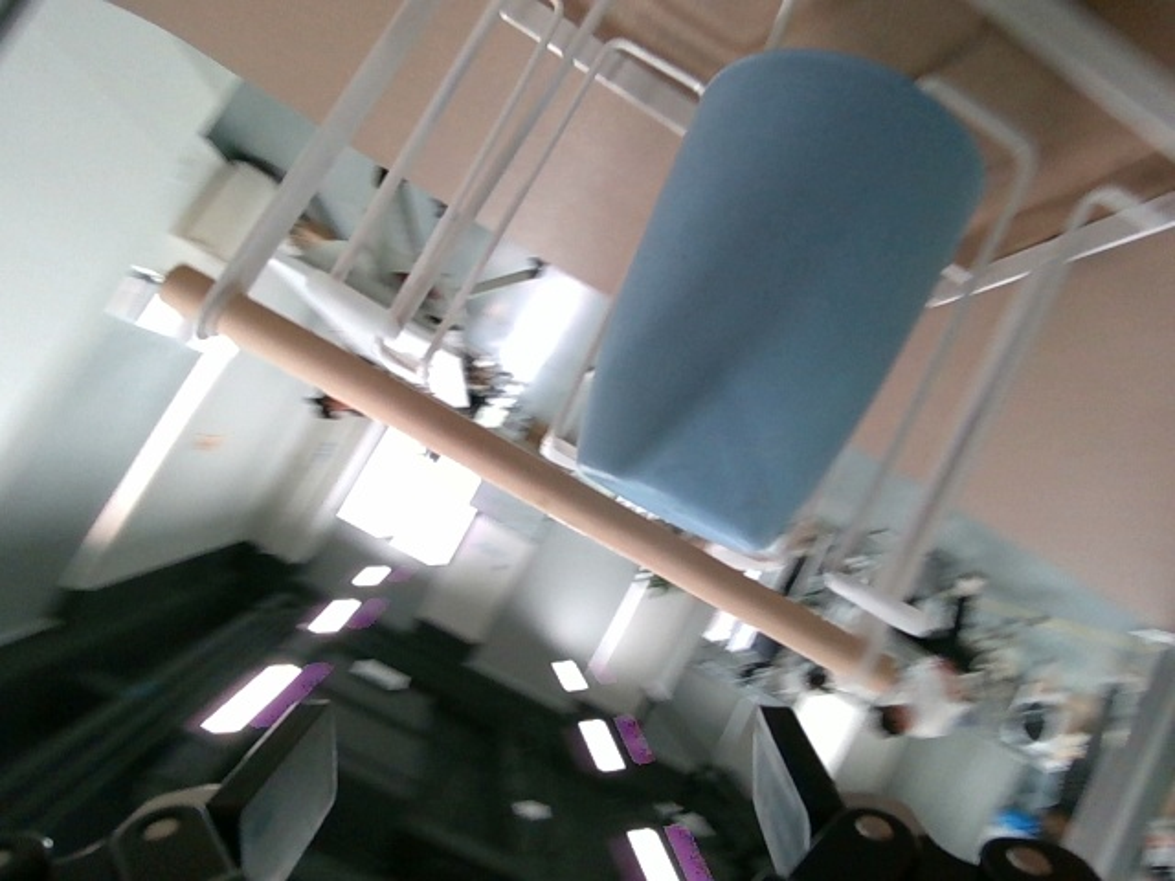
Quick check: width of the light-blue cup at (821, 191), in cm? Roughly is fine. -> ~7 cm
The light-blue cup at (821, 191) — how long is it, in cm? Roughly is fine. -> ~12 cm
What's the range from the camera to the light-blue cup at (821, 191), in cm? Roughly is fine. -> ~16 cm
